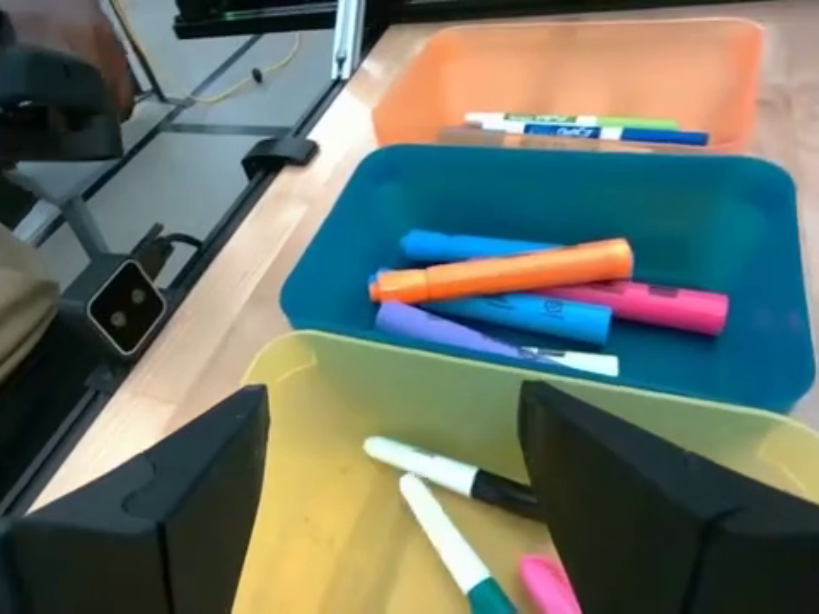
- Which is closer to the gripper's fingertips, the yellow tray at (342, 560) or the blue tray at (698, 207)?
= yellow tray
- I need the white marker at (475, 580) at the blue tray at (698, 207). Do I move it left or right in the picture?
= right
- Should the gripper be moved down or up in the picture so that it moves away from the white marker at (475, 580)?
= up
